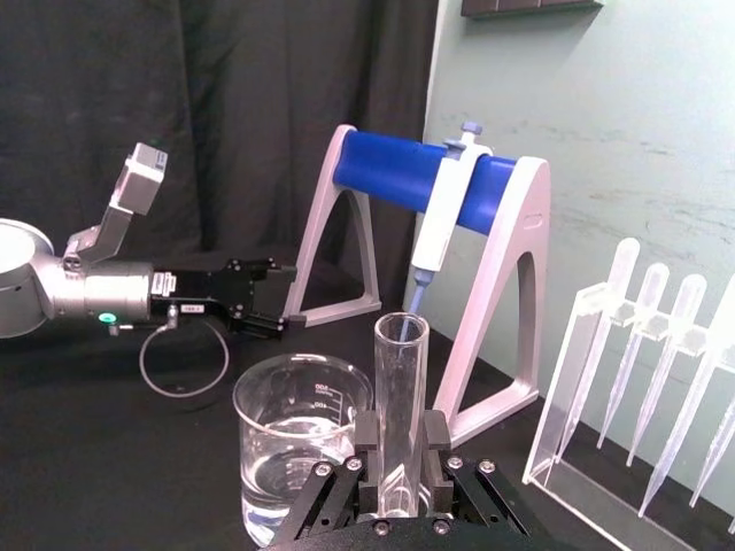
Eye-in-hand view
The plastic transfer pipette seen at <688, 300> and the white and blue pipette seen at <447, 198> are 7.8 inches apart.
